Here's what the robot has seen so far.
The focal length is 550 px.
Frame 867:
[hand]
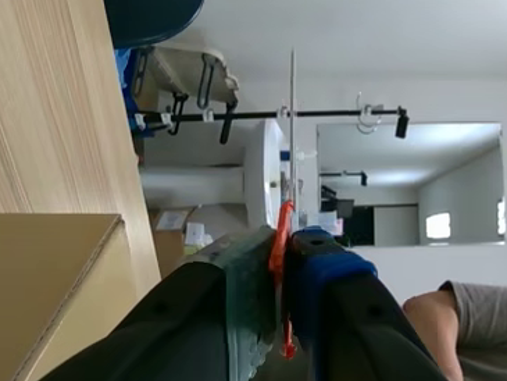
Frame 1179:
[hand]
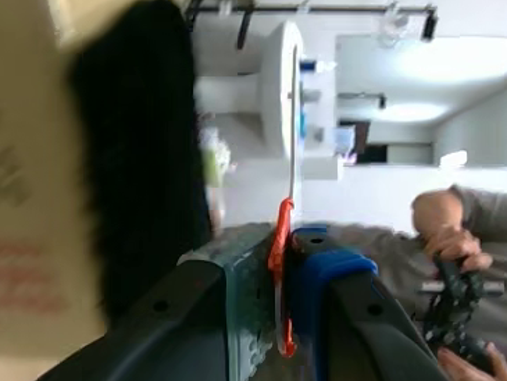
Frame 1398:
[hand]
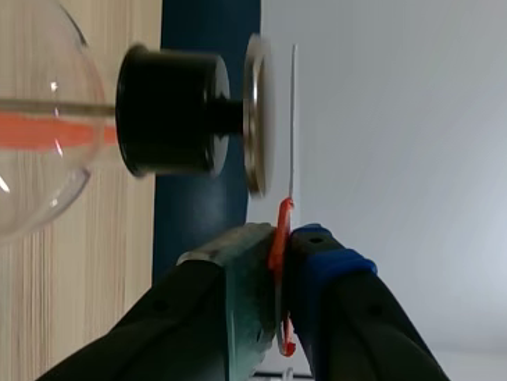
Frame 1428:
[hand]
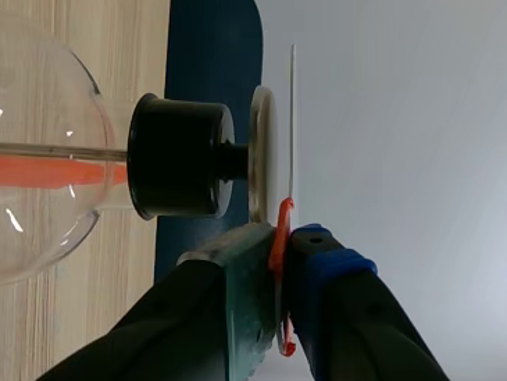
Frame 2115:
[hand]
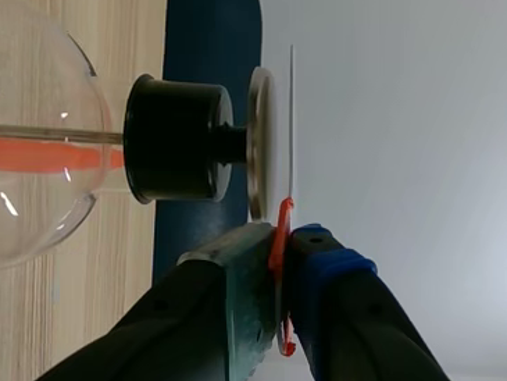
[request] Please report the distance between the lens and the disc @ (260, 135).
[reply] That's 0.15 metres.
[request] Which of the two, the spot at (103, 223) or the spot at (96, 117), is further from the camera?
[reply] The spot at (103, 223) is farther.
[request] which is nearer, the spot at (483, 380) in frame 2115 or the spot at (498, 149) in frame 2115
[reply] The closer one is the spot at (498, 149) in frame 2115.
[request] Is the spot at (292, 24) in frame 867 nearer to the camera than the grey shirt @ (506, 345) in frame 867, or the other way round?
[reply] That's the grey shirt @ (506, 345) in frame 867.
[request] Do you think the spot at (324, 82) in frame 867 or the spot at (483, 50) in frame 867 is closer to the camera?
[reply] It looks like the spot at (483, 50) in frame 867 is nearer.
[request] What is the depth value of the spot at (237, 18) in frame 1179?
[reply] It's 2.34 metres away.
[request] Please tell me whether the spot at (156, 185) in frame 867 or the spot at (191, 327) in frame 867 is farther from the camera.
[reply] Farther: the spot at (156, 185) in frame 867
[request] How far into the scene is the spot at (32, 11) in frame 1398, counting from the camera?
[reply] Depth: 0.34 metres.
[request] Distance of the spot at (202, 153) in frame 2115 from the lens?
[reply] I'd say 0.16 metres.
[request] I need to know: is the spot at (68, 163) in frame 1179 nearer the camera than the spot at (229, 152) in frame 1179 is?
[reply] yes
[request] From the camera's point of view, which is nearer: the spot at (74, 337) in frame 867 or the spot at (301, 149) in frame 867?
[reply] Pretty sure it's the spot at (74, 337) in frame 867.
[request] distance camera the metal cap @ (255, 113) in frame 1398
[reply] About 0.14 metres from the camera.
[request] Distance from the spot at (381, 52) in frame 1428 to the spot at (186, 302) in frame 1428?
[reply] Around 1.04 metres.
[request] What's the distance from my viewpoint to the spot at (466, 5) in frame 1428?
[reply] Close to 0.95 metres.
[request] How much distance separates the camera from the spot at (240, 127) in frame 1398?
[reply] That's 0.15 metres.
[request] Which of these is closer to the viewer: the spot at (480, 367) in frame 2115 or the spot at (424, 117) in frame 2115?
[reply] The spot at (424, 117) in frame 2115 is closer.
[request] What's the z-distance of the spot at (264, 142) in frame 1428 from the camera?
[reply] Estimated at 0.16 metres.
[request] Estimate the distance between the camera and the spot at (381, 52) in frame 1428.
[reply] Roughly 1.06 metres from the viewpoint.
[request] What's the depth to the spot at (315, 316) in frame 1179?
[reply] It's about 0.10 metres away.
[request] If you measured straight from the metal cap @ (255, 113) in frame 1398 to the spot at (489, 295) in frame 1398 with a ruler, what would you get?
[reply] About 1.96 metres.
